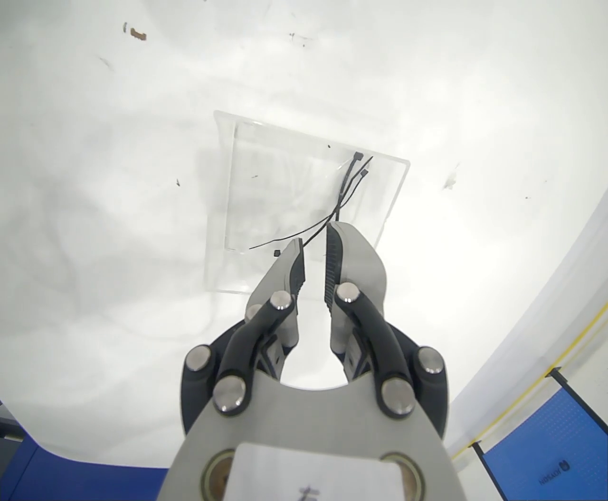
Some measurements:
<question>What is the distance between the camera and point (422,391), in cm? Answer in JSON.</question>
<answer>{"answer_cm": 6.0}</answer>
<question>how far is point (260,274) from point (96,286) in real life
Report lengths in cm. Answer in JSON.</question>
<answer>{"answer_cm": 12.1}</answer>
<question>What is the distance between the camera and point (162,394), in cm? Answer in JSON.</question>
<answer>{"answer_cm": 22.4}</answer>
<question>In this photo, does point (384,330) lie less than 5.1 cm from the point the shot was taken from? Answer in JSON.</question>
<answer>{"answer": false}</answer>
